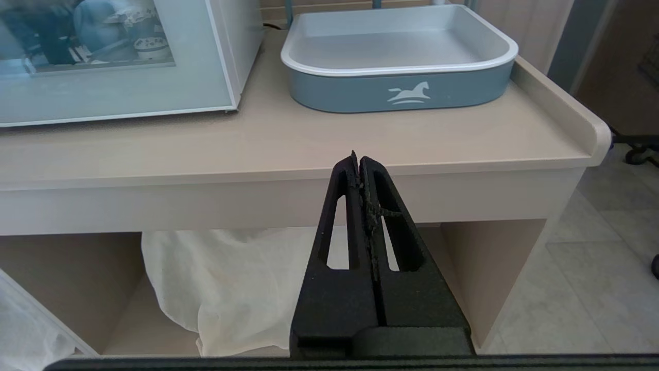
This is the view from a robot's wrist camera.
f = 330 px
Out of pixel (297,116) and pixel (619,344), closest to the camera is pixel (297,116).
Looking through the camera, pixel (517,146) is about 15 in away.
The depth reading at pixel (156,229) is 17 in.
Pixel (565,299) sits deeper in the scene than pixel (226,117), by 26 in.
